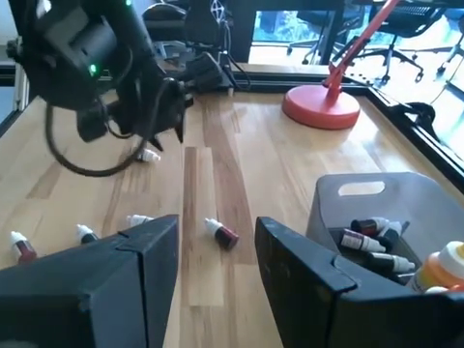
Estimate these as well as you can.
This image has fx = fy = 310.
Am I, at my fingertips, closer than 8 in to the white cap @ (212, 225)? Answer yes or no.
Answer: no
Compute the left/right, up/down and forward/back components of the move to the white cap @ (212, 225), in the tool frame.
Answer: 0.5 in right, 5.3 in down and 9.3 in forward
